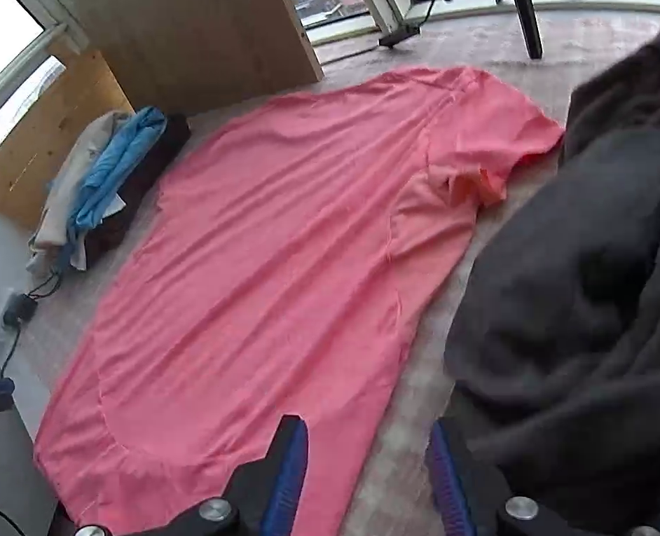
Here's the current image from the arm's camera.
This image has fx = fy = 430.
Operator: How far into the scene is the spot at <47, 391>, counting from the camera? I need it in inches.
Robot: 19.9 in
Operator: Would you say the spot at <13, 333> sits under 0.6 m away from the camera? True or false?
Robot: false
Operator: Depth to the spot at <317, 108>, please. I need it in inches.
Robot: 20.9 in
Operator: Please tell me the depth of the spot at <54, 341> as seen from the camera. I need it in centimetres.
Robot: 57.5 cm
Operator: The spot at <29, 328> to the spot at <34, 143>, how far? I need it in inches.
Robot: 16.5 in
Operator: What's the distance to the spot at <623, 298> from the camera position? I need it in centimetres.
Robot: 16.9 cm
